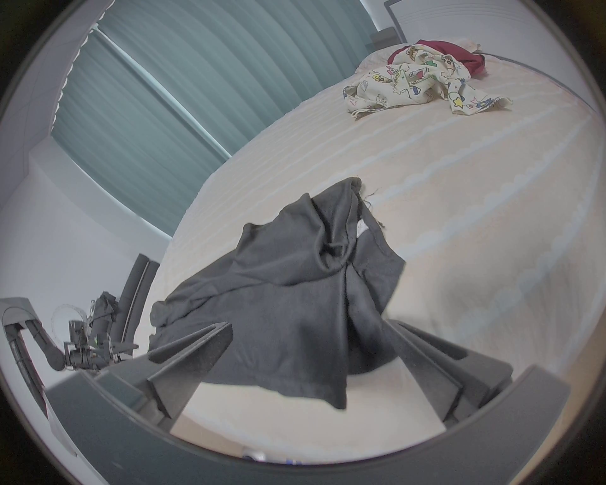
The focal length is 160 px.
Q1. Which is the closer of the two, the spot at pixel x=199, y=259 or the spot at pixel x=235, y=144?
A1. It's the spot at pixel x=199, y=259.

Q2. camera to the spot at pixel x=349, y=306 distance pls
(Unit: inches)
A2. Maybe 4.8 in.

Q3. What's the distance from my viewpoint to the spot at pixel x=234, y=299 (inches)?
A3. I'd say 8.2 in.

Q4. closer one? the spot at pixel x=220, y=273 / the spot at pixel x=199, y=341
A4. The spot at pixel x=199, y=341 sits closer.

